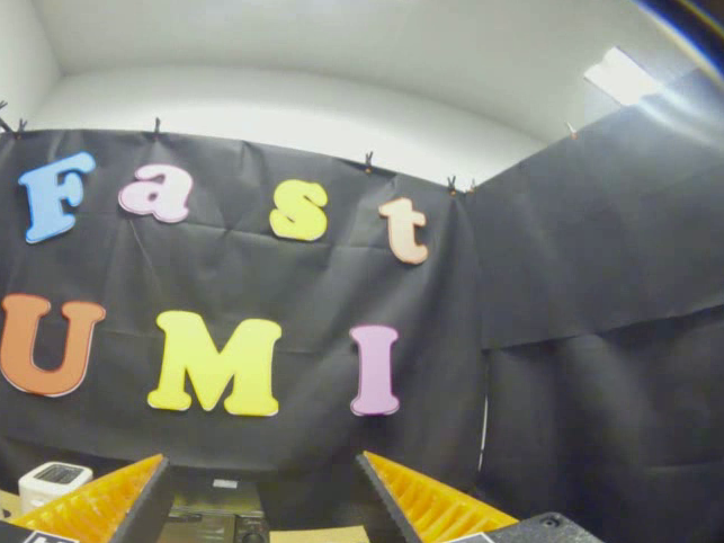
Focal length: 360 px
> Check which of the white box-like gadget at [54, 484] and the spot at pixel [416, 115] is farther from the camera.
The spot at pixel [416, 115] is further.
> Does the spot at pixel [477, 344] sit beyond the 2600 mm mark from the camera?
No
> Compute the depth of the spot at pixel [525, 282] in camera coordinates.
Roughly 1128 mm.
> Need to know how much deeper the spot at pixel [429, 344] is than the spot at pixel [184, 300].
My estimate is 240 mm.
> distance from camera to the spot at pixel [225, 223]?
Looks like 1034 mm.
